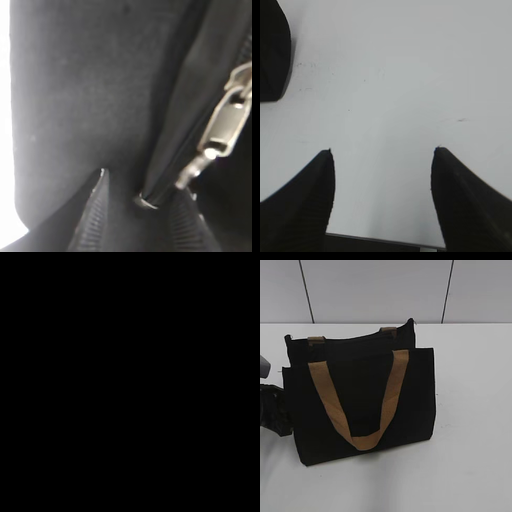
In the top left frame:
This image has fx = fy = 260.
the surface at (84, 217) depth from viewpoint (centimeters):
8.0
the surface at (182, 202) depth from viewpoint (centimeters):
9.8
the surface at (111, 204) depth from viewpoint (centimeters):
12.9
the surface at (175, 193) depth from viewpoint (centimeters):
10.8
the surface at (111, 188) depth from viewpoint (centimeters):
12.6
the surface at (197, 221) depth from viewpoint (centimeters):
8.1
